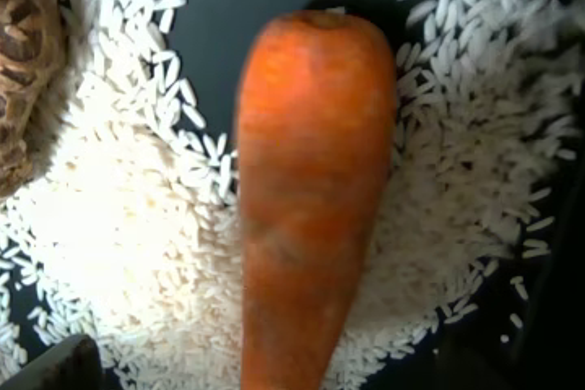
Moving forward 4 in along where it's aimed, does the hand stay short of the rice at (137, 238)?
No.
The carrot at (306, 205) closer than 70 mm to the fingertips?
Yes.
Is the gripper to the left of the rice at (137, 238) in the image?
No.
